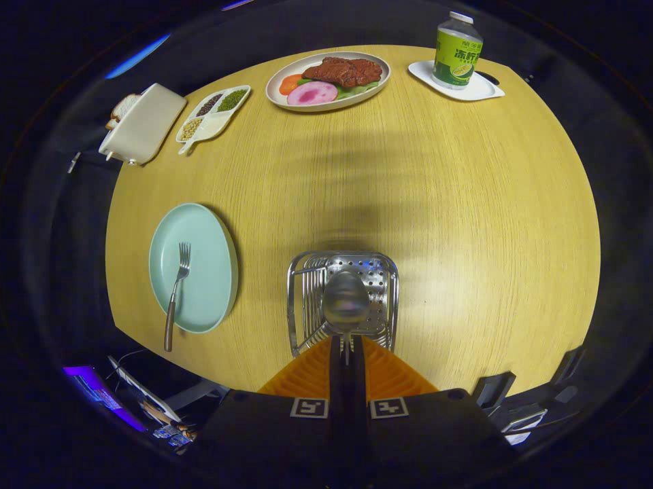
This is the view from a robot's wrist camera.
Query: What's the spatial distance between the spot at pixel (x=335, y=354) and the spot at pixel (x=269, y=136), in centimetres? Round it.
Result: About 32 centimetres.
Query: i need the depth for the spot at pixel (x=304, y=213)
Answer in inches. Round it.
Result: About 10 inches.
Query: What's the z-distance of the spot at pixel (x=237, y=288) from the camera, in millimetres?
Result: About 269 millimetres.
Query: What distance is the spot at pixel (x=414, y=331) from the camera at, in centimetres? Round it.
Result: About 22 centimetres.
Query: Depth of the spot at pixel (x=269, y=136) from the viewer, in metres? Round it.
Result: About 0.29 metres.
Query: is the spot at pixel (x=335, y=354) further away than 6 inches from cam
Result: No.
